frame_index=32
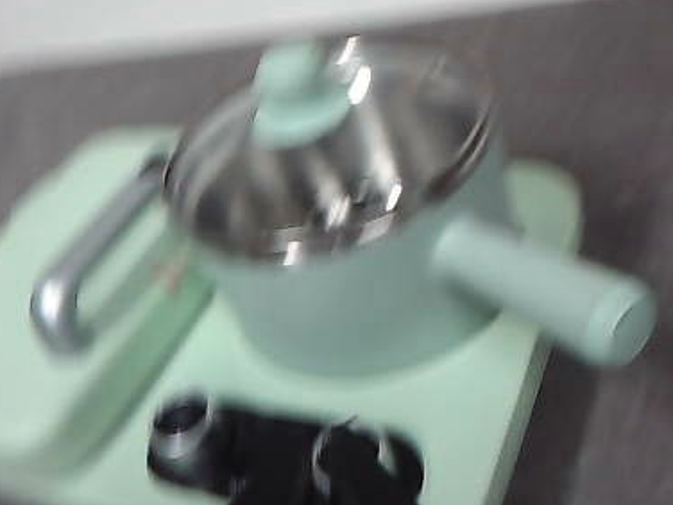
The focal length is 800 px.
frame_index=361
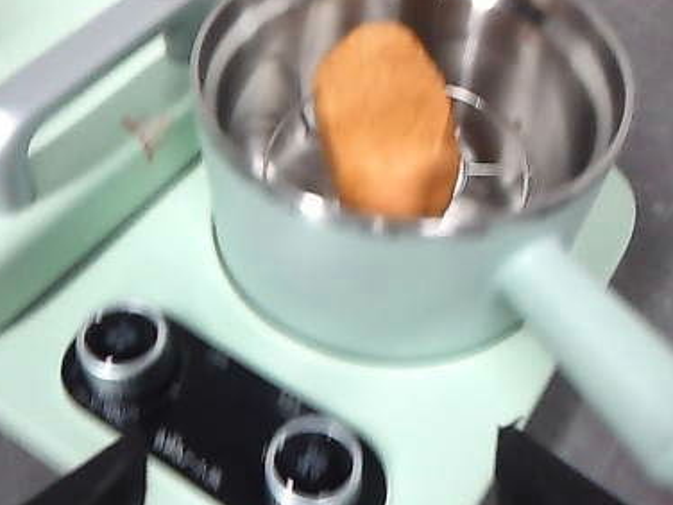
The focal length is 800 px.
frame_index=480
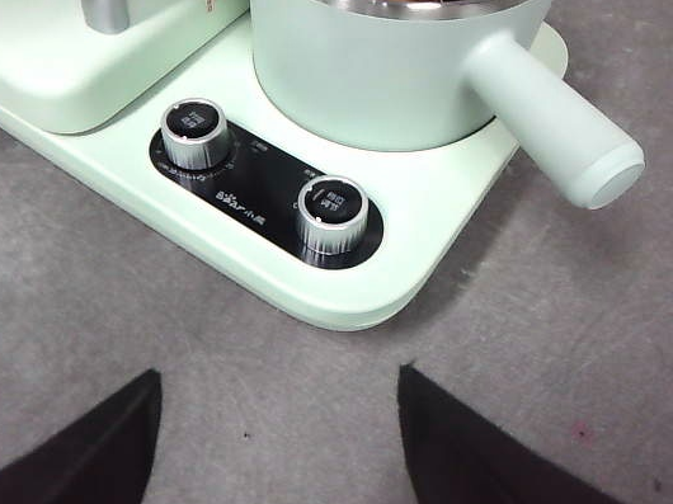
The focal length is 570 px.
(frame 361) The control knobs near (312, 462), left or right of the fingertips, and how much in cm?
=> 0.2 centimeters to the left.
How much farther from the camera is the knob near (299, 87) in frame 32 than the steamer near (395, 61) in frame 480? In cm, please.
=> 8.7 centimeters.
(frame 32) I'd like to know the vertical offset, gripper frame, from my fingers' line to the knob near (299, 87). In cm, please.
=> 1.8 centimeters up.
